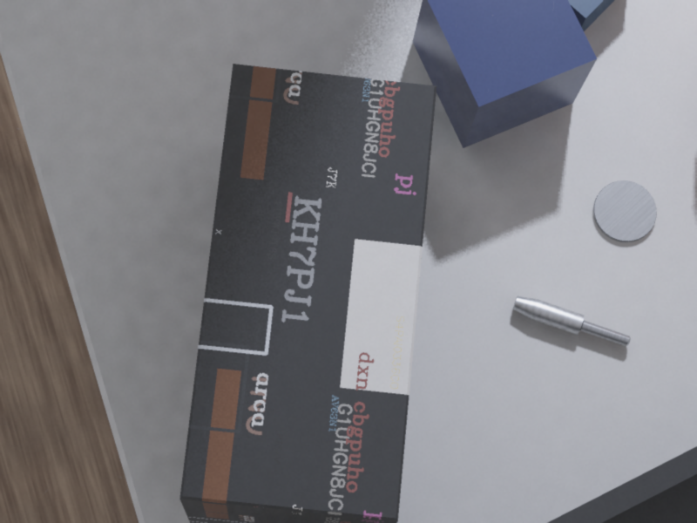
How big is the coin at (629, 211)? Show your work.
Actual span ≈ 2.3 cm
Endpoints: (593, 211), (656, 211)
Span in pixels = 656 - 593 = 63 px
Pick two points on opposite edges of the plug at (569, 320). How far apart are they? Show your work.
Actual span ≈ 4.2 cm
Endpoints: (514, 302), (629, 341)
Span in pixels = √((629 - 514)² + (341 - 302)²) = 121 px
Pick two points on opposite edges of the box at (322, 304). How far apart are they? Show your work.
Actual span ≈ 6.4 cm
Endpoints: (205, 292), (416, 315)
Span in pixels = √((416 - 205)² + (315 - 292)²) = 212 px
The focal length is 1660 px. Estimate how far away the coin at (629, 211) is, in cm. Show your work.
Depth = focal length × actual span / span in pixels = 1660 × 2.3 / 63 = 60.6 cm
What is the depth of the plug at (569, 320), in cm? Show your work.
Depth = focal length × actual span / span in pixels = 1660 × 4.2 / 121 = 57.6 cm
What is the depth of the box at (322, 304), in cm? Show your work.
Depth = focal length × actual span / span in pixels = 1660 × 6.4 / 212 = 50.1 cm
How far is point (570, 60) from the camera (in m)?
0.561
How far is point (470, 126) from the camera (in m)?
0.576
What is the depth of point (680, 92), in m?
0.608
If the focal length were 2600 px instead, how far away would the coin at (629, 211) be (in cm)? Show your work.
Depth = focal length × actual span / span in pixels = 2600 × 2.3 / 63 = 94.9 cm
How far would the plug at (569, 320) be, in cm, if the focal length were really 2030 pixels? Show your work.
Depth = focal length × actual span / span in pixels = 2030 × 4.2 / 121 = 70.5 cm
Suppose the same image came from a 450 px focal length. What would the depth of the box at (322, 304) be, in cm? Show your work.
Depth = focal length × actual span / span in pixels = 450 × 6.4 / 212 = 13.6 cm
